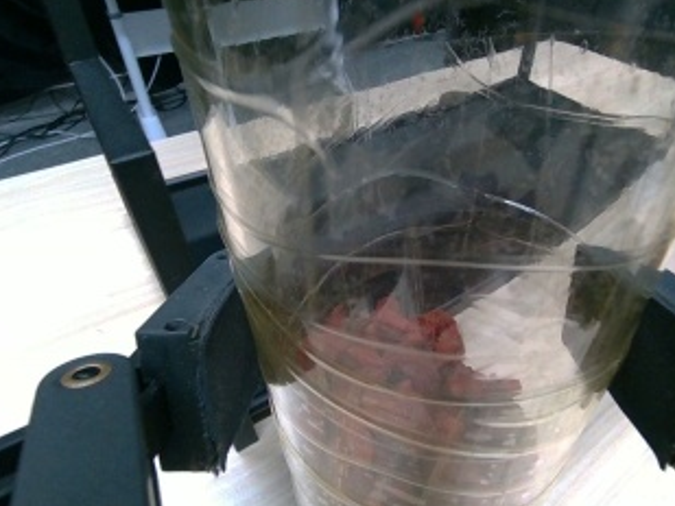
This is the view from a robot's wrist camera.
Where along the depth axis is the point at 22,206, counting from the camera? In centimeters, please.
I'd say 35.6 cm.

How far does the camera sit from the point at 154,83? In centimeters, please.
About 186.1 cm from the camera.

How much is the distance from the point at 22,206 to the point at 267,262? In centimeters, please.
Best guess: 36.1 cm.

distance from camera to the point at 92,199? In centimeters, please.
Depth: 35.6 cm.

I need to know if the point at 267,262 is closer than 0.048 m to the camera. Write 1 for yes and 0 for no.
0

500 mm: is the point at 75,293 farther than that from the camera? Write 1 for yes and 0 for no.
0

